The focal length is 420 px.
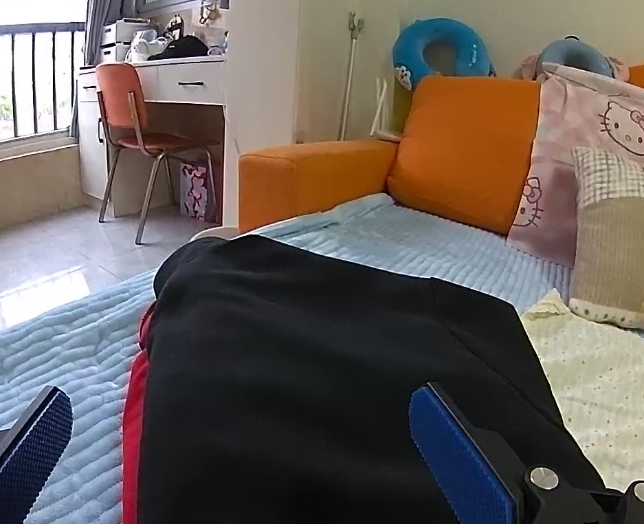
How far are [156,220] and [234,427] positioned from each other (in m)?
2.027

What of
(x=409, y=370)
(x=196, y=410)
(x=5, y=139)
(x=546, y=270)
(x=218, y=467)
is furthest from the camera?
(x=5, y=139)

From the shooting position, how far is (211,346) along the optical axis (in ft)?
0.716

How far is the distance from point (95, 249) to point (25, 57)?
1.220 meters

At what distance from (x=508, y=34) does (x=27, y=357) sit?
1.480 m

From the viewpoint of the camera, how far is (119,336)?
43.6 cm

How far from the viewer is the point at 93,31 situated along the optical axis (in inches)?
72.39

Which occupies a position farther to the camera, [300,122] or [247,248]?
[300,122]

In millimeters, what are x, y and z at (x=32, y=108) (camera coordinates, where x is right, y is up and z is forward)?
(-1547, 879, 1814)

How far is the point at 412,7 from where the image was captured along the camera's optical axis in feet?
4.176

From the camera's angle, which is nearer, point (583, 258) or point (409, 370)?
point (409, 370)

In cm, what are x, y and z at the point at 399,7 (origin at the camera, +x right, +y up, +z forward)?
(30.9, 86.9, 126.4)

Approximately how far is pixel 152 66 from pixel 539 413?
1.738m

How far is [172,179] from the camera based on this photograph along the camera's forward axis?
2.159 metres

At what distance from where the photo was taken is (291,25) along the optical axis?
3.518ft

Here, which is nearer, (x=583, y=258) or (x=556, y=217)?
(x=583, y=258)

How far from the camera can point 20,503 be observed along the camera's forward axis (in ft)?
0.203

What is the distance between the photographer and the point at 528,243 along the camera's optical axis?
0.912 metres

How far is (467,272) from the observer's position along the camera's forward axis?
0.747 metres

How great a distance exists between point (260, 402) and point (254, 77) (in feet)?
3.933

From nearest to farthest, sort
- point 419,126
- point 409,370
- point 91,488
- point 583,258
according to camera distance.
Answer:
point 409,370, point 91,488, point 583,258, point 419,126

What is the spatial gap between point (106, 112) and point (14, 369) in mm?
1718

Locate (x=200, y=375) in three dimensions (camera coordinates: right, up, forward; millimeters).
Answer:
(-59, -57, 198)
